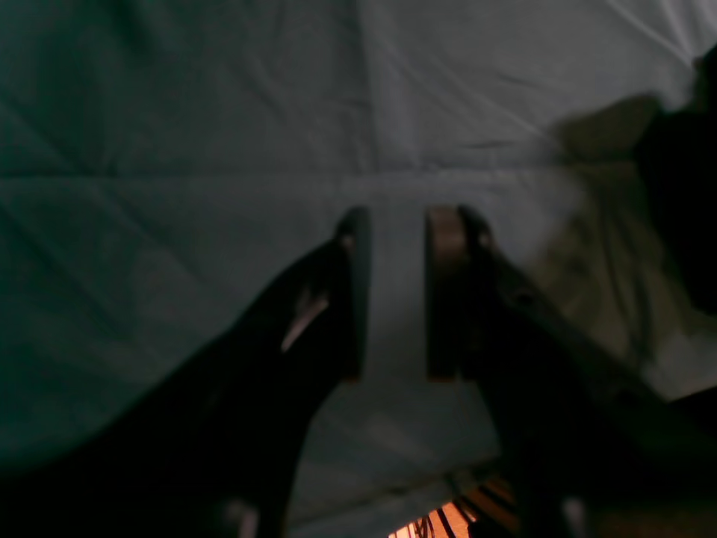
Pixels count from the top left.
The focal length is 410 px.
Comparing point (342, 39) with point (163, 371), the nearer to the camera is point (163, 371).
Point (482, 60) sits 253mm from the camera.
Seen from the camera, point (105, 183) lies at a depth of 201mm.
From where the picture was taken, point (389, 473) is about 204mm away.
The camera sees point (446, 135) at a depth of 239mm.
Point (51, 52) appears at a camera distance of 205mm.
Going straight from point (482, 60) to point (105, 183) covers 222mm.
